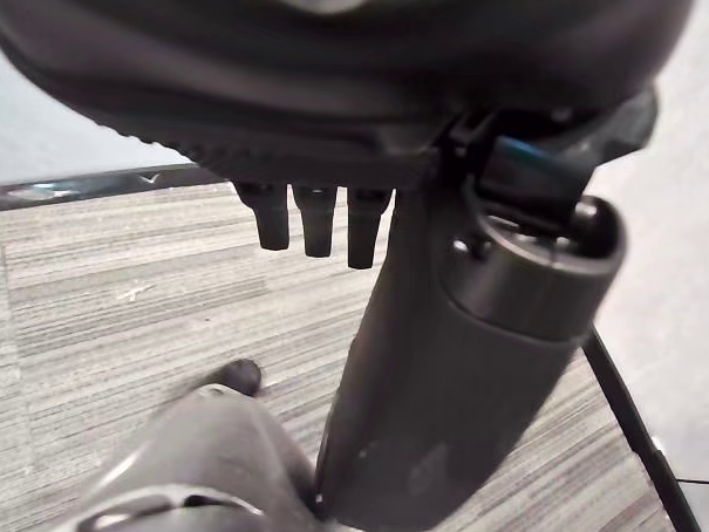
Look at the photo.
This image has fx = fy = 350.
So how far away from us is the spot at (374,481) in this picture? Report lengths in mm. 92
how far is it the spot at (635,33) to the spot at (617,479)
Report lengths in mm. 1016
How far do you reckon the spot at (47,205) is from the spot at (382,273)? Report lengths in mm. 741
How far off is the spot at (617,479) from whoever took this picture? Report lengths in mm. 741
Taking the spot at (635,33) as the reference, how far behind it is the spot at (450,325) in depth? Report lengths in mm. 25
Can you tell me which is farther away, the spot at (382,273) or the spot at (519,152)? spot at (382,273)
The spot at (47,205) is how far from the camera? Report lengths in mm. 605
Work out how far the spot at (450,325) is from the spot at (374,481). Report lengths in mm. 55
